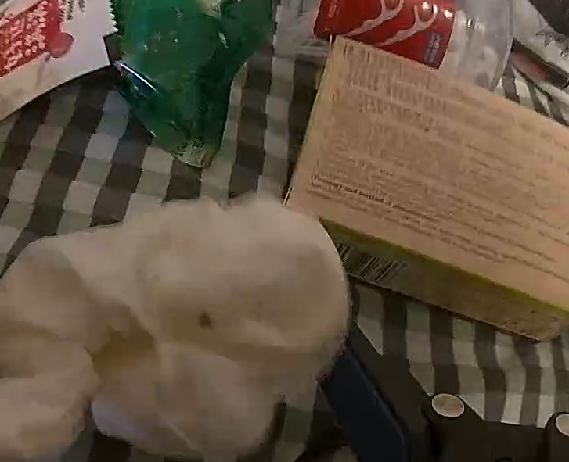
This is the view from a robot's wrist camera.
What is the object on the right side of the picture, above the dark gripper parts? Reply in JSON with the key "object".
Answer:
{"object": "tan box with printed text"}
How far are the tan carton located at (458, 175) and the fluffy white cotton wad located at (160, 331) from each other?
Answer:
0.101 metres
Find the distance between point (271, 227) and the camera.
Answer:
0.094 metres
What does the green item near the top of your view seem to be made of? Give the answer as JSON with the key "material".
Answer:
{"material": "plastic"}
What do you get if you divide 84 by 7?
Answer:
84 divided by 7 is 12.
Is it more than 0.3 metres from the camera to the tan carton located at (458, 175)? Reply YES or NO.
Answer:
NO
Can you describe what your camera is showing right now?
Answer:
A crumpled whitish wad, a tan box with printed text, some green plastic, a clear container with a red label and a red-and-white packet lie on a checked cloth, with part of a dark gripper at the bottom.
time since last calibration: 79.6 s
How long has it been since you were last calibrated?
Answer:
It has been 79.6 seconds since my last calibration.
